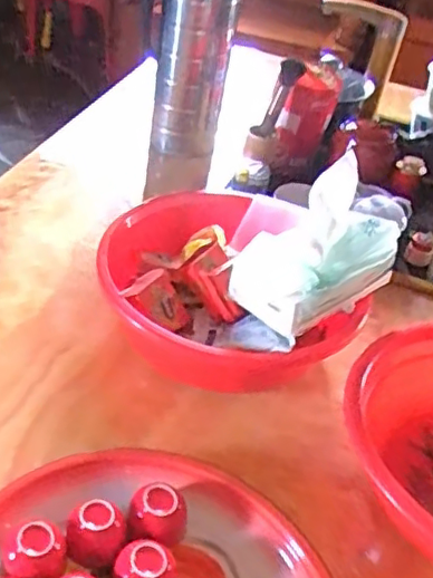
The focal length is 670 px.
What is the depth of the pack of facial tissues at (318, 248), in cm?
69.9
